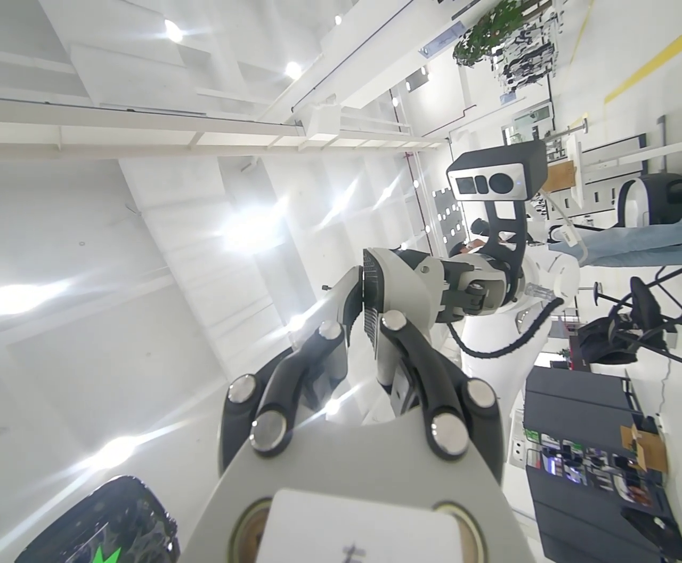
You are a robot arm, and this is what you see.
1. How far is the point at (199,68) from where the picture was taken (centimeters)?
377.8 centimeters.
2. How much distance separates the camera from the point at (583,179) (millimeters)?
1967 millimeters.
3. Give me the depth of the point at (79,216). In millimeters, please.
3357 millimeters.
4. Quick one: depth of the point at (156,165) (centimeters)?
377.4 centimeters.
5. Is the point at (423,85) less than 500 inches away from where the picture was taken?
Yes.
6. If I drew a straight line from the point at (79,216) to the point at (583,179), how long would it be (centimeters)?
599.4 centimeters.
